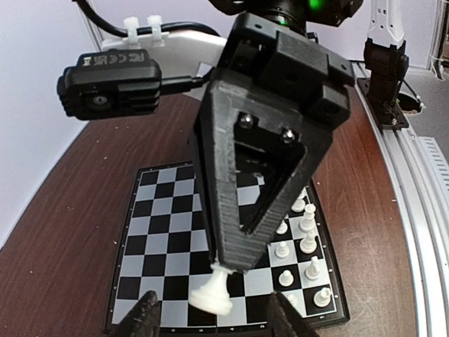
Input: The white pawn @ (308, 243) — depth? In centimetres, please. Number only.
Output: 27.7
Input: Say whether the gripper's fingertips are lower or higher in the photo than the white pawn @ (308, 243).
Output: lower
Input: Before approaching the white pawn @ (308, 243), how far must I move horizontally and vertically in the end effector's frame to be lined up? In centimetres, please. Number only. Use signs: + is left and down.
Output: -11.0, 10.4
